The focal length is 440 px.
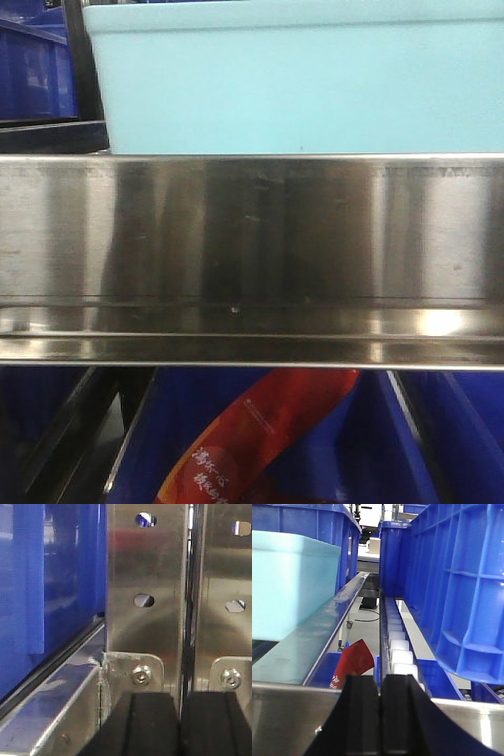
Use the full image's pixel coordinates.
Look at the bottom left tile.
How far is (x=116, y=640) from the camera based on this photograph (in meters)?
0.267

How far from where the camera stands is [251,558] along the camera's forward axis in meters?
0.255

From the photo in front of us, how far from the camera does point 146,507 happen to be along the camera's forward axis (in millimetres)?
242

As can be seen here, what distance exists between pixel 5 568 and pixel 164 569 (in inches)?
3.93

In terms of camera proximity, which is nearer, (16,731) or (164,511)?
(16,731)

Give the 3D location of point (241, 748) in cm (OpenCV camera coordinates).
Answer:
(2.1, 2.1, 8.1)

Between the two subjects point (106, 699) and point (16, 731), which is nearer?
point (16, 731)

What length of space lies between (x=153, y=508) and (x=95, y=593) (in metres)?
0.318

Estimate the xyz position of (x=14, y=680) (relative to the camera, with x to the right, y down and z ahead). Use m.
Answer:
(-0.074, 0.033, 0.309)

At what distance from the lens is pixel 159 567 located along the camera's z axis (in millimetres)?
254

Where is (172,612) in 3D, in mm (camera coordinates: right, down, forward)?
(27, -10, 259)

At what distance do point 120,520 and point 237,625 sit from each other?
3.61 inches

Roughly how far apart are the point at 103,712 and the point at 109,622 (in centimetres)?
6.2

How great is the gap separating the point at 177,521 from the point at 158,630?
64mm

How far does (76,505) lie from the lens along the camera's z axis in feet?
1.447

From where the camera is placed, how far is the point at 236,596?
25.8cm

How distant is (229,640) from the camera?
0.257m

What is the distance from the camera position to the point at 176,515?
0.790ft

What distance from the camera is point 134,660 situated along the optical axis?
27.5 centimetres

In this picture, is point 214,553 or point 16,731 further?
point 214,553
